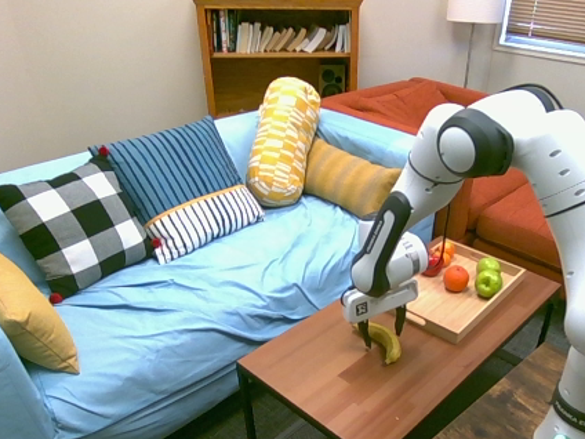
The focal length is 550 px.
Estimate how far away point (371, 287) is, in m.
1.126
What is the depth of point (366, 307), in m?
1.306
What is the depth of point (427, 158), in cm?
95.9
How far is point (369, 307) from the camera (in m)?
1.310
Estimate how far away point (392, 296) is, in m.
1.329
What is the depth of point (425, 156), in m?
0.960
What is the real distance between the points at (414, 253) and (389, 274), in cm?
8.5
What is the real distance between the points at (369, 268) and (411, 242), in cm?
12.5
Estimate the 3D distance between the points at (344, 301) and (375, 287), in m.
0.179
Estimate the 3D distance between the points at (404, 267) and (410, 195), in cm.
18.7
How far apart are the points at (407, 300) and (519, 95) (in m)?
0.616
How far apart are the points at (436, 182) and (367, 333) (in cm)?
48.9
